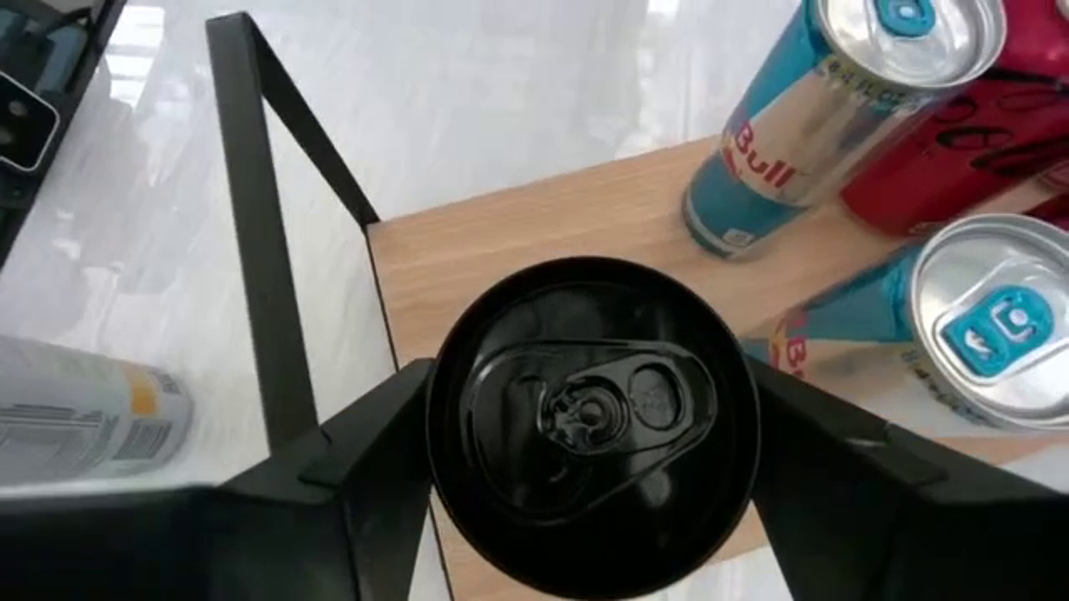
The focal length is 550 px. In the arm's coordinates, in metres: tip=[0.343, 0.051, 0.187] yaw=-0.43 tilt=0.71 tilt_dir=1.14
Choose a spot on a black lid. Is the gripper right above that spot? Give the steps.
Black lid: pixel (592, 403)
Spot straight below the gripper: (583, 392)
Offset right in the picture ≈ 0.000 m
Offset up in the picture ≈ -0.004 m
Picture right, in the arm's axes = (cos(yaw), sin(yaw)) = (cos(-0.43), sin(-0.43)) = (0.909, -0.417)
Picture up, in the arm's axes = (-sin(yaw), cos(yaw)) = (0.417, 0.909)
Move = offset right * picture right + offset up * picture up = 0.000 * (0.909, -0.417) + (-0.004) * (0.417, 0.909) = (-0.002, -0.004) m
Goal = tip + move = (0.343, 0.051) + (-0.002, -0.004) = (0.341, 0.047) m
Length of the move = sqrt((-0.002)^2 + (-0.004)^2) = 0.004 m
Lined up (within 0.02 m)? 0.004 < 0.02, so yes
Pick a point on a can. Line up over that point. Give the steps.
Can: pixel (94, 409)
Spot straight below the gripper: (583, 392)
Offset right in the picture ≈ -0.182 m
Offset up in the picture ≈ 0.012 m (as if seen from straight overhead; perspective puts the point's pixel below the landing spot)
Picture right, in the arm's axes = (cos(yaw), sin(yaw)) = (cos(-0.43), sin(-0.43)) = (0.909, -0.417)
Picture up, in the arm's axes = (-sin(yaw), cos(yaw)) = (0.417, 0.909)
Move = offset right * picture right + offset up * picture up = -0.182 * (0.909, -0.417) + 0.012 * (0.417, 0.909) = (-0.160, 0.087) m
Goal = tip + move = (0.343, 0.051) + (-0.160, 0.087) = (0.183, 0.138) m
Length of the move = sqrt((-0.160)^2 + 0.087^2) = 0.182 m
Lined up to begin with (within 0.02 m)? 0.182 >= 0.02, so no
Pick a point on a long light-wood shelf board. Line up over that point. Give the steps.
Long light-wood shelf board: pixel (603, 209)
Spot straight below the gripper: (583, 392)
Offset right in the picture ≈ 0.025 m
Offset up in the picture ≈ 0.116 m
Picture right, in the arm's axes = (cos(yaw), sin(yaw)) = (cos(-0.43), sin(-0.43)) = (0.909, -0.417)
Picture up, in the arm's axes = (-sin(yaw), cos(yaw)) = (0.417, 0.909)
Move = offset right * picture right + offset up * picture up = 0.025 * (0.909, -0.417) + 0.116 * (0.417, 0.909) = (0.071, 0.095) m
Goal = tip + move = (0.343, 0.051) + (0.071, 0.095) = (0.414, 0.146) m
Length of the move = sqrt(0.071^2 + 0.095^2) = 0.119 m
Lined up to begin with (within 0.02 m)? 0.119 >= 0.02, so no
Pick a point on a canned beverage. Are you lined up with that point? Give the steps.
Canned beverage: pixel (871, 57)
Spot straight below the gripper: (583, 392)
Offset right in the picture ≈ 0.084 m
Offset up in the picture ≈ 0.095 m
Picture right, in the arm's axes = (cos(yaw), sin(yaw)) = (cos(-0.43), sin(-0.43)) = (0.909, -0.417)
Picture up, in the arm's axes = (-sin(yaw), cos(yaw)) = (0.417, 0.909)
Move = offset right * picture right + offset up * picture up = 0.084 * (0.909, -0.417) + 0.095 * (0.417, 0.909) = (0.116, 0.051) m
Goal = tip + move = (0.343, 0.051) + (0.116, 0.051) = (0.459, 0.102) m
Length of the move = sqrt(0.116^2 + 0.051^2) = 0.127 m
Lined up (within 0.02 m)? 0.127 >= 0.02, so no
